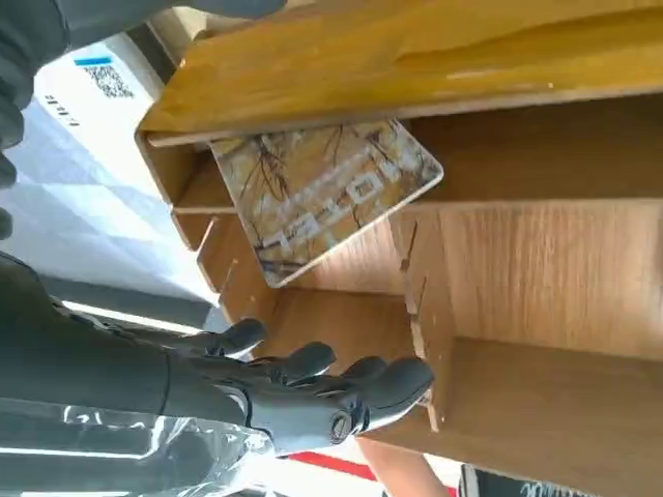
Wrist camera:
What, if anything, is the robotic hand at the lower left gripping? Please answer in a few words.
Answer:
Nothing; its hand is open.
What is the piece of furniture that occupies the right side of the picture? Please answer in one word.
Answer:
Shelf
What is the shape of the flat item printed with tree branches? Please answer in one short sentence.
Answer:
It is rectangular with rounded corners.
I'm wondering how far the surface at (350, 345) is from the beige patterned hotel key card located at (324, 198). Report lengths in centimeters. Number only.
Answer:
13.8
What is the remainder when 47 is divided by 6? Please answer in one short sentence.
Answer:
The remainder is 5.
